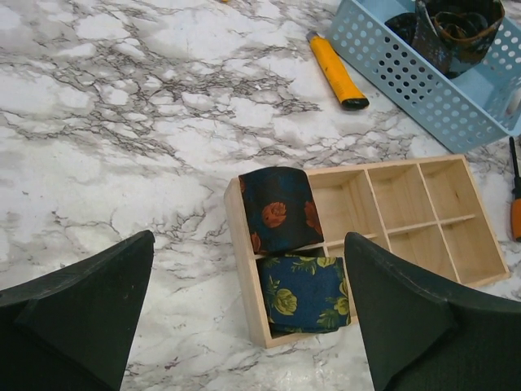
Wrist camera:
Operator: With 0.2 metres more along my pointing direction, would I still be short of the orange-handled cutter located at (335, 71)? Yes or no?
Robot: Yes
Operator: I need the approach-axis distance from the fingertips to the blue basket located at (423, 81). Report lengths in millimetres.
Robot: That'd be 307 millimetres.
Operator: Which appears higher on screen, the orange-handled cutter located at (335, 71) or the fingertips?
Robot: In the photo, the orange-handled cutter located at (335, 71) appears higher than the fingertips.
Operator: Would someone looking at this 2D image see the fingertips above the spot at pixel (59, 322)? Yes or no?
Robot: Yes.
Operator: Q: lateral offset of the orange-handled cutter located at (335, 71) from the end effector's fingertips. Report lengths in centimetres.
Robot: That's 10.7 centimetres right.
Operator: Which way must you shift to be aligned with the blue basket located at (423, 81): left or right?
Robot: That's right.
